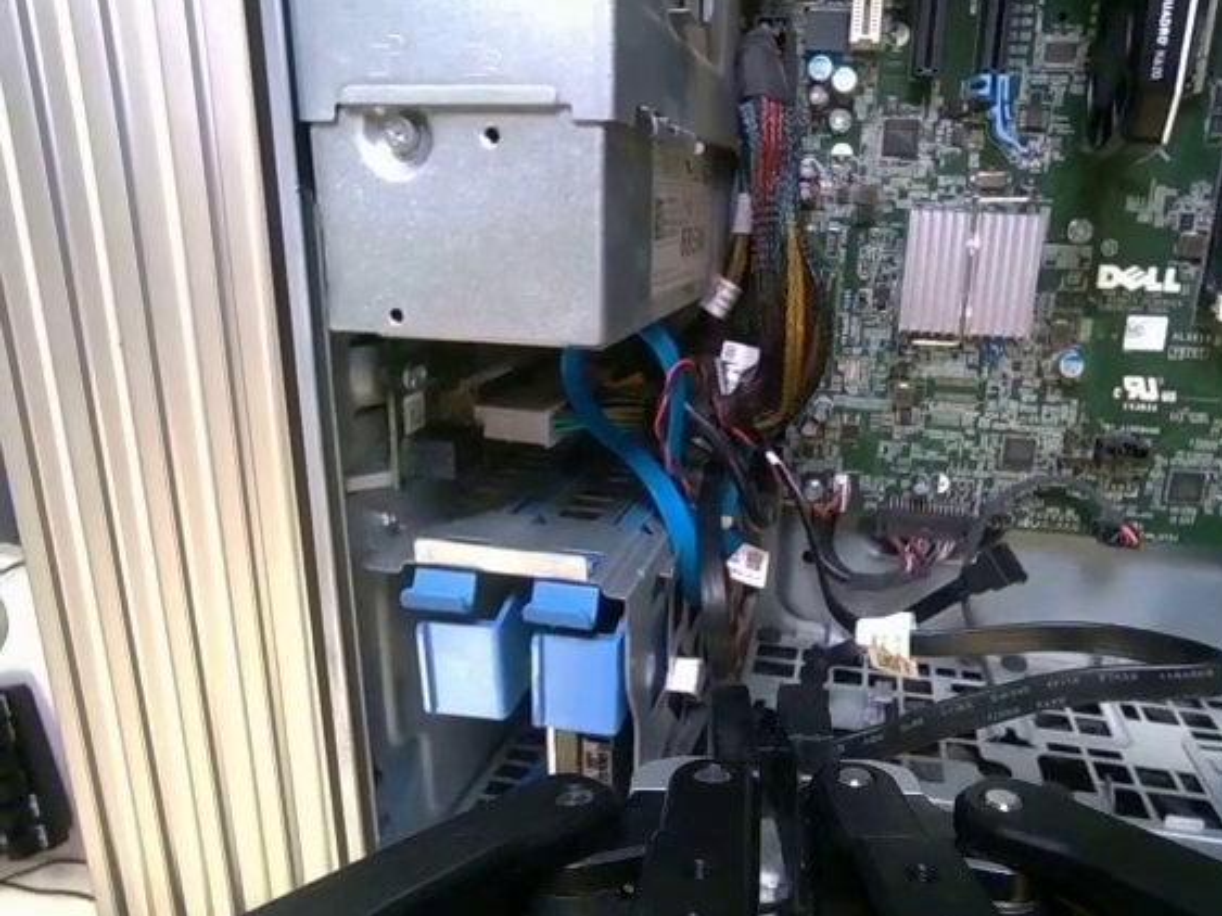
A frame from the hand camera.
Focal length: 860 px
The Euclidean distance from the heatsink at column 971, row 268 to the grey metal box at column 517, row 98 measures 17.5 centimeters.
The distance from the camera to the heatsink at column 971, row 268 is 28.4 centimeters.
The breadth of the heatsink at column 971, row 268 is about 4.3 centimeters.
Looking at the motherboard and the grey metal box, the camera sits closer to the grey metal box.
